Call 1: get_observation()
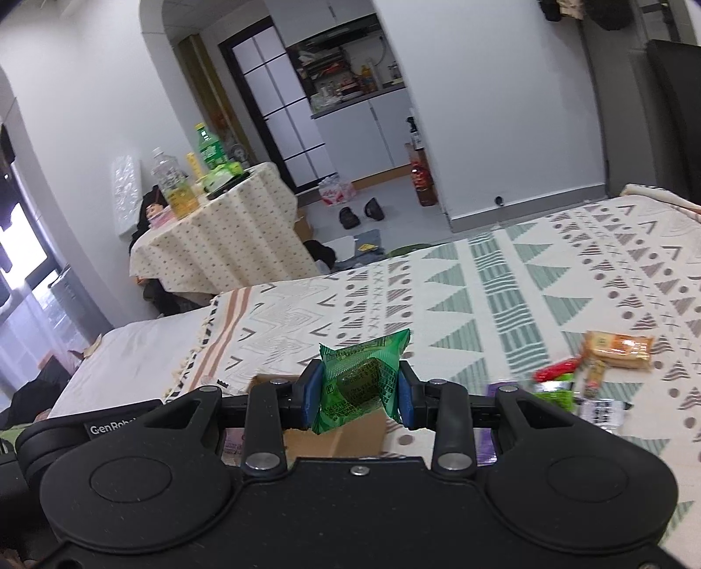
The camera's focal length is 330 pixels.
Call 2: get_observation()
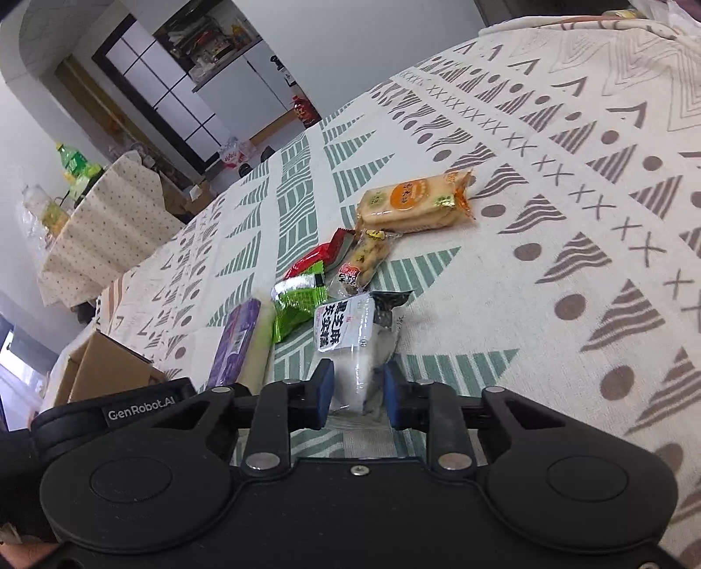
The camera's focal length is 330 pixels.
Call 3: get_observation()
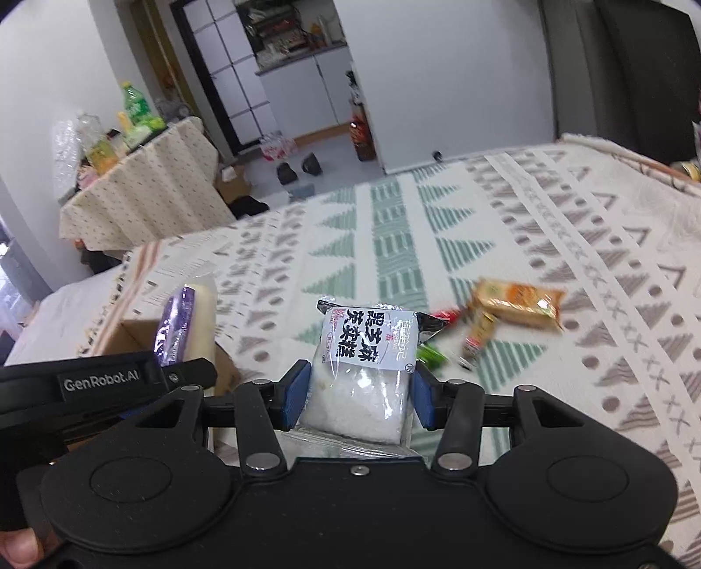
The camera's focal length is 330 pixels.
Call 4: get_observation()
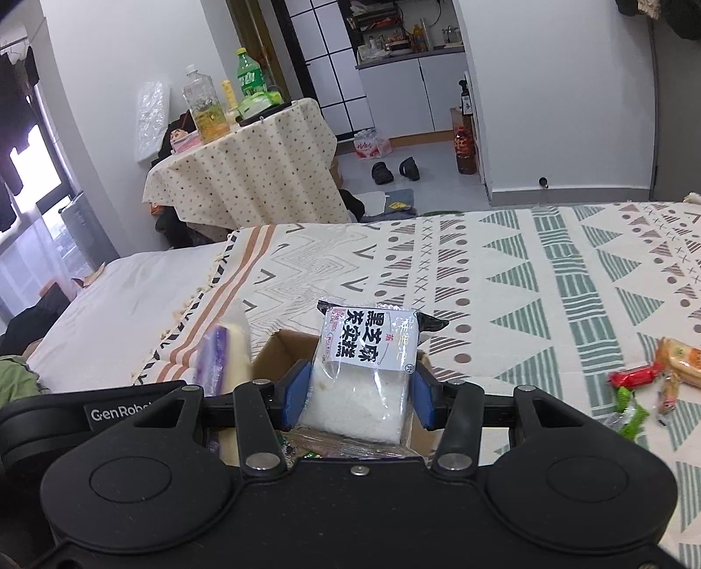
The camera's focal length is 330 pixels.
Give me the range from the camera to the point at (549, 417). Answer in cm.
7 centimeters.
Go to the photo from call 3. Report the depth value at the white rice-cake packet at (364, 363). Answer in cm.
13 centimeters.
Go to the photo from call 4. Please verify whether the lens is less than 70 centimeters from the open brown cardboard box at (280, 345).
Yes.
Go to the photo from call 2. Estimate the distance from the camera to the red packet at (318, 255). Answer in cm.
24 centimeters.
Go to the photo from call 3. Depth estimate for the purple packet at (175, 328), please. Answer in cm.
18 centimeters.
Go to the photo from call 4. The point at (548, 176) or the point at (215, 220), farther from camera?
The point at (548, 176).
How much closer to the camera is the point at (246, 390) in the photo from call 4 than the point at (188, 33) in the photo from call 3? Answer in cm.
202 centimeters.
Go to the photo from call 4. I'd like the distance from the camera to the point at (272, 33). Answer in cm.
241 centimeters.
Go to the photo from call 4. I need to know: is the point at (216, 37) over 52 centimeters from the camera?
Yes.
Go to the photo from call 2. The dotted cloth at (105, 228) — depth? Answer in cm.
72 centimeters.
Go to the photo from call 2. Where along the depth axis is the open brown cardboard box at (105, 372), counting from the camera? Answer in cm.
23 centimeters.
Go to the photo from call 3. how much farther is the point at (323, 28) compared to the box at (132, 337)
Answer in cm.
188 centimeters.
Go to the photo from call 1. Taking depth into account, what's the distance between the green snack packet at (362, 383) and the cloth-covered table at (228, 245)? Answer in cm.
86 centimeters.
